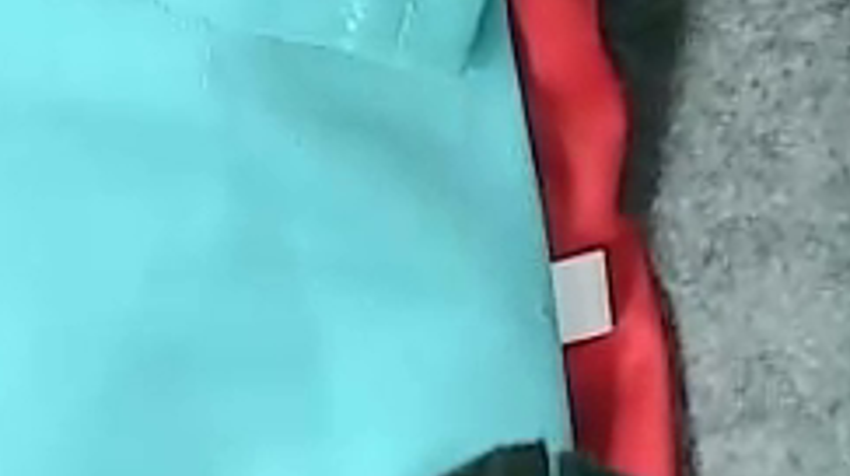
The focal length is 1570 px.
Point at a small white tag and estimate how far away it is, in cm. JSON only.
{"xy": [582, 281], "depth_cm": 24.8}
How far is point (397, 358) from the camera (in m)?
0.236
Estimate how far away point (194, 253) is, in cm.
23.0
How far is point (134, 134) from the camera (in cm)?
22.3
